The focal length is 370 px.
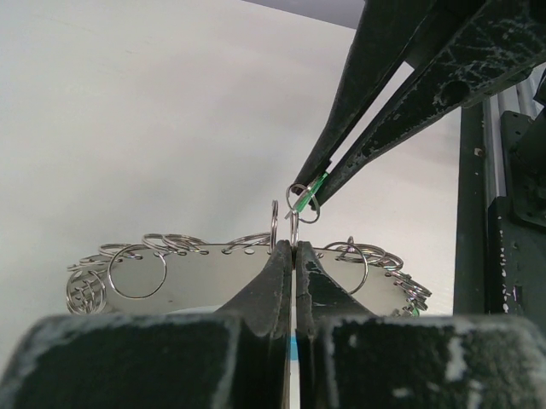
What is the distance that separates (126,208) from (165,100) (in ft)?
0.541

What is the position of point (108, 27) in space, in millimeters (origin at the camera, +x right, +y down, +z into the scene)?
(-233, -252, 540)

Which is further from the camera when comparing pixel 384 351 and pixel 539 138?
pixel 539 138

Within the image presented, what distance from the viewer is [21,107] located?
0.407 meters

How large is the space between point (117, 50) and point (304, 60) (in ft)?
0.826

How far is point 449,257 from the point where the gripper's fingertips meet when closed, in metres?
0.223

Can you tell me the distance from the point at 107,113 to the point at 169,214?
0.539 ft

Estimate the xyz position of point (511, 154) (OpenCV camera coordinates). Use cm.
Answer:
(26.6, -5.6, 39.0)

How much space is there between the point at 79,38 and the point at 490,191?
1.817ft

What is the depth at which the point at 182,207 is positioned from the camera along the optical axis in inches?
13.13

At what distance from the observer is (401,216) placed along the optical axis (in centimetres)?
34.3

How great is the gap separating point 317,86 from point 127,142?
24.5cm

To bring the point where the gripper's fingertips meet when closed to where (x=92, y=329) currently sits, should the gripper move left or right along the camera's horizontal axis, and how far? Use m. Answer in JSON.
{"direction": "left", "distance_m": 0.025}

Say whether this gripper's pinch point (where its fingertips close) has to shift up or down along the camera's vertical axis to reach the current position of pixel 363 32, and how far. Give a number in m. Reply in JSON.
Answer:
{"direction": "up", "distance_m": 0.072}

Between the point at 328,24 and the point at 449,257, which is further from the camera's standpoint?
the point at 328,24

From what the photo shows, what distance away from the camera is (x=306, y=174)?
0.154m

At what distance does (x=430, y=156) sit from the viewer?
404mm

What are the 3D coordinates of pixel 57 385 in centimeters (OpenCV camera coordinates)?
(-1.8, 1.5, 3.1)

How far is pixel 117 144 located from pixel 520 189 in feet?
1.356

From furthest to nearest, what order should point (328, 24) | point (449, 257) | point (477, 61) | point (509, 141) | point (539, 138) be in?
point (328, 24), point (509, 141), point (539, 138), point (449, 257), point (477, 61)

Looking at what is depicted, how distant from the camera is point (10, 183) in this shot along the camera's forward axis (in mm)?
338

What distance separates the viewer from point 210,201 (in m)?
0.339

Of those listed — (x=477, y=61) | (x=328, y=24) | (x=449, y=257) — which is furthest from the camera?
(x=328, y=24)

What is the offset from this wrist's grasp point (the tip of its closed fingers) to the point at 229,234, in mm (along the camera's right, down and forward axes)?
(-46, 7, 168)

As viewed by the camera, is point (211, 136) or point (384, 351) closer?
point (384, 351)

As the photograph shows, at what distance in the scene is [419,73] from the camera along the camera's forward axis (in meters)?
0.109

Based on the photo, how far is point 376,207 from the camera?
0.348 meters
